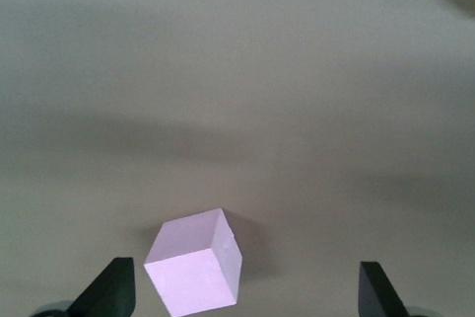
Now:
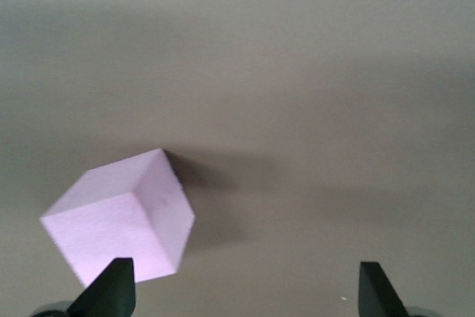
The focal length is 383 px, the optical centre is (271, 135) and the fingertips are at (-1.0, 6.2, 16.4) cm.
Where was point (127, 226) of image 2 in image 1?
[205, 273]
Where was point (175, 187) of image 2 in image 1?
[231, 236]
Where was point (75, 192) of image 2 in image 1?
[162, 243]
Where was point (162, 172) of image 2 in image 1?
[223, 228]
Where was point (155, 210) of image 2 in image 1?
[222, 259]
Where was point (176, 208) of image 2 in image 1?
[233, 253]
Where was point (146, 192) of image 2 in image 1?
[217, 246]
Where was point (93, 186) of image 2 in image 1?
[175, 239]
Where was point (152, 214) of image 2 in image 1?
[221, 262]
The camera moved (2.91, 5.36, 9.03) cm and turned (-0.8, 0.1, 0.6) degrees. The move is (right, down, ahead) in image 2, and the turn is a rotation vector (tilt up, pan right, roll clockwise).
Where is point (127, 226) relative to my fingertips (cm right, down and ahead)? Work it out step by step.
Match in image 1: (205, 273)
Lens distortion: small
Without the rotation = (205, 273) rotated by (0.8, -0.1, -0.6) degrees = (206, 268)
Shift in x = 206 - 127 = 79 px
Pixels from centre = 206 - 271 = -65 px
Depth = (focal length * move right - pixels from centre * move ahead) / shift = (383 * 2.91 - (-65) * 9.03) / 79 = (1114.53 - (-586.95)) / 79 = 1701.48 / 79 = 21.5 cm
Right of the camera = (x - centre x) * depth / focal length = (127 - 271) * 21.5 / 383 = -8.1 cm
Down from the camera = (y - centre y) * depth / focal length = (226 - 135) * 21.5 / 383 = 5.1 cm
Offset = (right, down, depth) - fingertips = (-8.1, 5.1, 21.5) - (-1.0, 6.2, 16.4) = (-7.1, -1.1, 5.1) cm
Would closing now pinch that exact spot? no
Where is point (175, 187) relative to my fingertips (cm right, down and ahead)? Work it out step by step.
Match in image 1: (231, 236)
Lens distortion: small
Without the rotation = (231, 236) rotated by (0.8, -0.1, -0.6) degrees = (231, 231)
Shift in x = 231 - 175 = 56 px
Pixels from centre = 231 - 271 = -40 px
Depth = (focal length * move right - pixels from centre * move ahead) / shift = (383 * 2.91 - (-40) * 9.03) / 56 = (1114.53 - (-361.2)) / 56 = 1475.73 / 56 = 26.4 cm
Right of the camera = (x - centre x) * depth / focal length = (175 - 271) * 26.4 / 383 = -6.6 cm
Down from the camera = (y - centre y) * depth / focal length = (187 - 135) * 26.4 / 383 = 3.6 cm
Offset = (right, down, depth) - fingertips = (-6.6, 3.6, 26.4) - (-1.0, 6.2, 16.4) = (-5.6, -2.6, 10.0) cm
Would closing now pinch that exact spot? no
